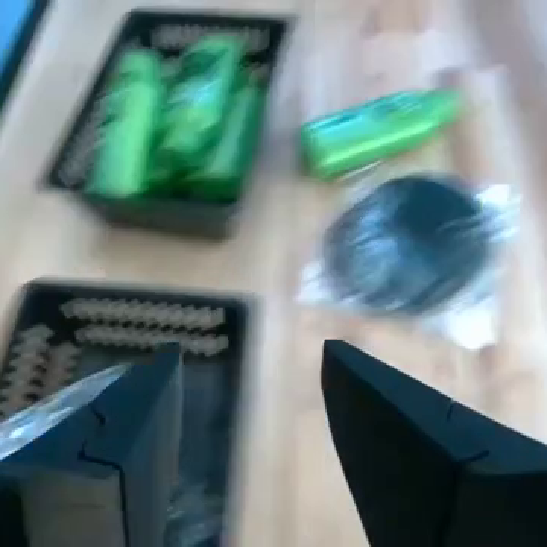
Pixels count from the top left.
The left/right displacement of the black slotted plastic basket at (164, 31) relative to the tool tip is 4.4 cm left.
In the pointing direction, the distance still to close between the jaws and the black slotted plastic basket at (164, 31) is 27.7 cm.
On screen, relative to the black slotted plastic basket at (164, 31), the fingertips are lower.
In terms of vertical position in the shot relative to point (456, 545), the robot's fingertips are further up.
